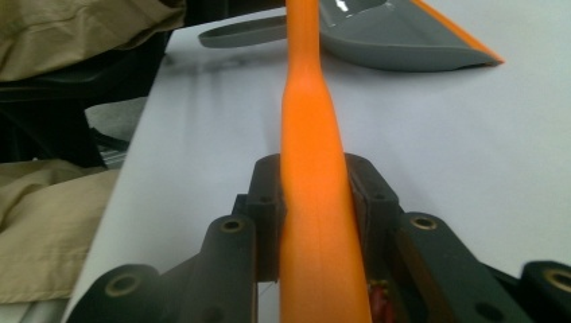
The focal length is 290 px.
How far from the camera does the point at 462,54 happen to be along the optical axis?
22.8 centimetres

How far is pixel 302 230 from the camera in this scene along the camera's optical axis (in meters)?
0.077

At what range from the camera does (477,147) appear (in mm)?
180

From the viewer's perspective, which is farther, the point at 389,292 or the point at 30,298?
the point at 30,298

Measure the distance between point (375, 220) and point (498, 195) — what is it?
0.121m

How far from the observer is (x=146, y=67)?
348 mm

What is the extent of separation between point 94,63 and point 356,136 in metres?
0.276

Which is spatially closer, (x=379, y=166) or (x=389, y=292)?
(x=389, y=292)

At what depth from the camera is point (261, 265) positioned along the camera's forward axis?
79 mm

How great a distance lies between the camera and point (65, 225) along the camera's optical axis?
25.7 centimetres

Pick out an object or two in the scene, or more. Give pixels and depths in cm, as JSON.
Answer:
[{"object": "grey dustpan", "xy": [397, 34], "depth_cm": 29.9}, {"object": "tan sleeve", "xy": [61, 202], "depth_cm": 27.3}, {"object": "orange handle", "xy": [313, 168], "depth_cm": 8.8}]

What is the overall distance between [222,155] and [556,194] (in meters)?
0.198

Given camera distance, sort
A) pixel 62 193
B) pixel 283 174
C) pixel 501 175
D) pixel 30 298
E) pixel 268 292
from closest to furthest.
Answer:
pixel 283 174 < pixel 268 292 < pixel 501 175 < pixel 30 298 < pixel 62 193

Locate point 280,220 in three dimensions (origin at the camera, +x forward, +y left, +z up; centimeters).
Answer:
(7.9, 0.1, -1.6)

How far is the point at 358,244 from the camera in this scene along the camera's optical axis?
7.6cm

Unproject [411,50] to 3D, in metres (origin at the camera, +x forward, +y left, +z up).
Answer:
(0.231, -0.100, 0.088)

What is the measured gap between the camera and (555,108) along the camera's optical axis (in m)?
0.192

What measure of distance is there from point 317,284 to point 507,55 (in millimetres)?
278
